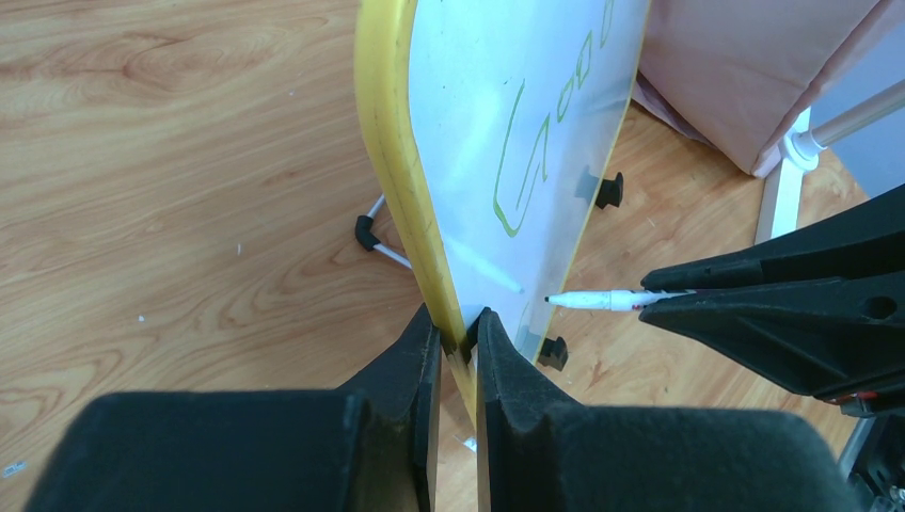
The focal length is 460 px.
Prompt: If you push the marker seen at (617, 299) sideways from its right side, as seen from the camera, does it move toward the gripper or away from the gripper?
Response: Toward the gripper.

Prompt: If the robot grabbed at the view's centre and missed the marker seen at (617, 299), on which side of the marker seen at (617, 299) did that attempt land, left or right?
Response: Left.

